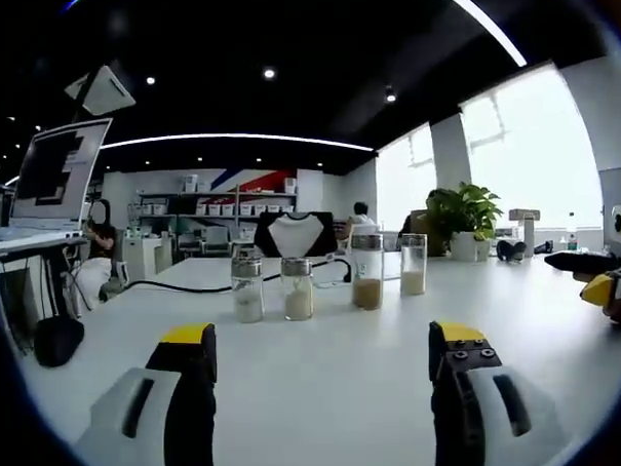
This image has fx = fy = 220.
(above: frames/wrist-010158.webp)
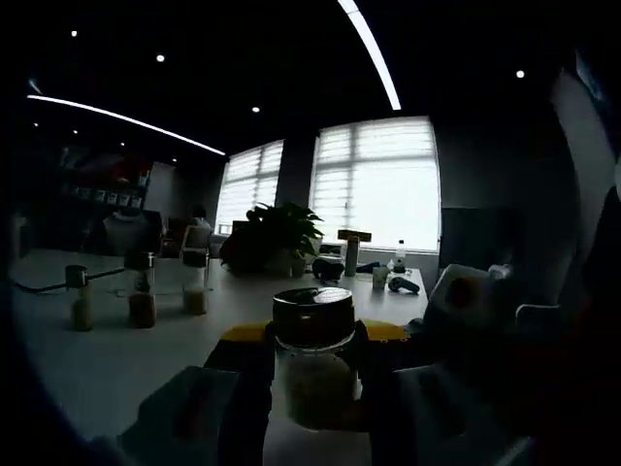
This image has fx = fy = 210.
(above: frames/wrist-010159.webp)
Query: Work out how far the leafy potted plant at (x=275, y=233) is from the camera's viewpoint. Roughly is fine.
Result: 95cm
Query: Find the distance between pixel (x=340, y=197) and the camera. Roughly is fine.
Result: 266cm
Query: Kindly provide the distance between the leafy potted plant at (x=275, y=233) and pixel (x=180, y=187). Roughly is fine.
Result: 479cm
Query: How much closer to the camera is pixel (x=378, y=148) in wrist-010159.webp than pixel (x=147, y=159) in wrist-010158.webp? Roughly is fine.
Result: 157cm
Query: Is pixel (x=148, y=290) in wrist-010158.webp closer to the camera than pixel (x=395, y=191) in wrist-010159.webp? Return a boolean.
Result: true
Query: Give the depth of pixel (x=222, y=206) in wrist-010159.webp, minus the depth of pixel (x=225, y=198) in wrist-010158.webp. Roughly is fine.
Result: -87cm
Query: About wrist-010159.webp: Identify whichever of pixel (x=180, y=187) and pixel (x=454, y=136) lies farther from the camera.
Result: pixel (x=180, y=187)
